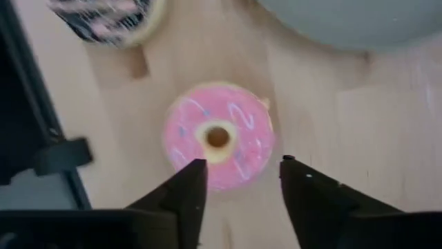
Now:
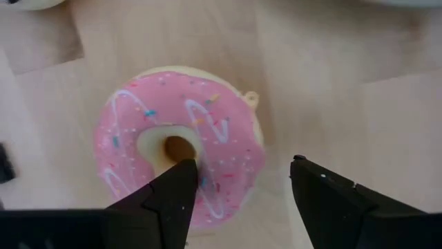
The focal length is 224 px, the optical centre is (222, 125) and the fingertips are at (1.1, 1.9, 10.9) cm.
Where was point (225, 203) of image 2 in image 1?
[251, 169]
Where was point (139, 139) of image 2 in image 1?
[198, 129]
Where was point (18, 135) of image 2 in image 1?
[98, 131]
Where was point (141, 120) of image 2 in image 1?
[200, 117]
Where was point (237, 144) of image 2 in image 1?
[259, 130]
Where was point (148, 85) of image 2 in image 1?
[205, 95]
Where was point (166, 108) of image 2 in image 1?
[216, 109]
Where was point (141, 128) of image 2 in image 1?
[199, 122]
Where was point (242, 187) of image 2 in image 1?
[261, 158]
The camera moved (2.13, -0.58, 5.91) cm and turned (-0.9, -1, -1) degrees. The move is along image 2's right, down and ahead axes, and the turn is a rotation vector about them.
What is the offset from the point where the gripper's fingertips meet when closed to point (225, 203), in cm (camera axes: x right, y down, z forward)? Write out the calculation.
In image 1: (251, 169)
Lens distortion: small
Without the rotation = (251, 169) rotated by (0.9, 1, 1) degrees = (254, 166)
Disparity in y = 166 - 203 = -37 px
Pixels from centre = 166 - 125 = 41 px
Depth = (focal length * move down - pixels from centre * move ahead) / disparity = (224 * (-0.58) - 41 * 5.91) / (-37) = (-129.92 - 242.31) / (-37) = -372.23 / (-37) = 10.1 cm
Right of the camera = (x - centre x) * depth / focal length = (225 - 222) * 10.1 / 224 = 0.1 cm
Down from the camera = (y - centre y) * depth / focal length = (203 - 125) * 10.1 / 224 = 3.5 cm
Offset = (right, down, depth) - fingertips = (0.1, 3.5, 10.1) - (1.1, 1.9, 10.9) = (-1.0, 1.6, -0.8) cm
Between the fingers? maybe
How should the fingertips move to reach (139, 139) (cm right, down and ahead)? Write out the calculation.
In image 1: (198, 129)
Lens distortion: small
Without the rotation = (198, 129) rotated by (0.9, 1, 1) degrees = (202, 125)
Disparity in x = 202 - 139 = 63 px
Pixels from centre = 202 - 222 = -20 px
Depth = (focal length * move right - pixels from centre * move ahead) / disparity = (224 * 2.13 - (-20) * 5.91) / 63 = (477.12 - (-118.2)) / 63 = 595.32 / 63 = 9.4 cm
Right of the camera = (x - centre x) * depth / focal length = (139 - 222) * 9.4 / 224 = -3.5 cm
Down from the camera = (y - centre y) * depth / focal length = (139 - 125) * 9.4 / 224 = 0.6 cm
Offset = (right, down, depth) - fingertips = (-3.5, 0.6, 9.4) - (1.1, 1.9, 10.9) = (-4.6, -1.3, -1.5) cm
Between the fingers? maybe
